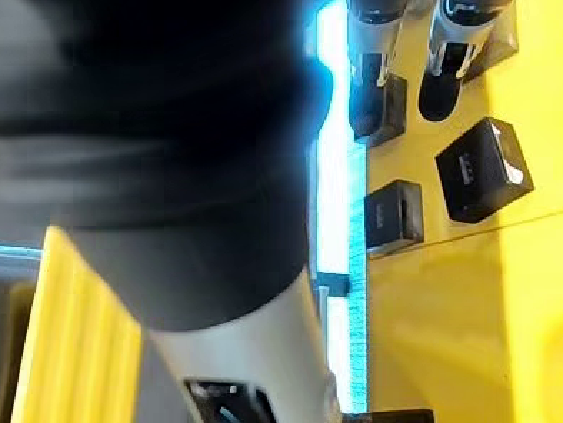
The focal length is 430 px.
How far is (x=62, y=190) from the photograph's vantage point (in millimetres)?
66

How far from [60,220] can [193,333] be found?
3.7cm

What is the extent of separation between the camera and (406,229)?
0.62 metres

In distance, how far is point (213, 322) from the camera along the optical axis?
0.306ft

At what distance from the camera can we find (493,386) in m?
0.47

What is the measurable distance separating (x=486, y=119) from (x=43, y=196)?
1.859ft

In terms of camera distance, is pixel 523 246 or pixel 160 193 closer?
pixel 160 193

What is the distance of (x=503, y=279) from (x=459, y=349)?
106 mm

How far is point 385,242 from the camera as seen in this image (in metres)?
0.65

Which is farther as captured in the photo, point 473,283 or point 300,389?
point 473,283

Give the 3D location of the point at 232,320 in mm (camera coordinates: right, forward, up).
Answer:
(-10, 93, -23)

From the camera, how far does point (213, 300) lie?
3.53 inches

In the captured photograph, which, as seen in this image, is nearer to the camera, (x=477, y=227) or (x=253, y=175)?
(x=253, y=175)

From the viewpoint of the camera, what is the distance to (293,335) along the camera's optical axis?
0.10m

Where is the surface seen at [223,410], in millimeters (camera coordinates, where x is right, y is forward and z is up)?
(-13, 106, -47)

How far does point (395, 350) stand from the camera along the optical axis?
0.62 m

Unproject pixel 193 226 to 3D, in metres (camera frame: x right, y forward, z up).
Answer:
(-0.015, 0.078, -0.003)

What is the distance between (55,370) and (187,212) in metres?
0.24

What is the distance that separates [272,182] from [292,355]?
0.151 feet

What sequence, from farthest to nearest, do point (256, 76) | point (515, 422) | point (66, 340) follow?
point (515, 422), point (66, 340), point (256, 76)

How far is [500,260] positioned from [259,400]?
471 mm

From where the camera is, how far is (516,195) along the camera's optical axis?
0.49 meters

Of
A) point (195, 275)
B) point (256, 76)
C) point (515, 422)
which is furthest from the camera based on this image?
point (515, 422)
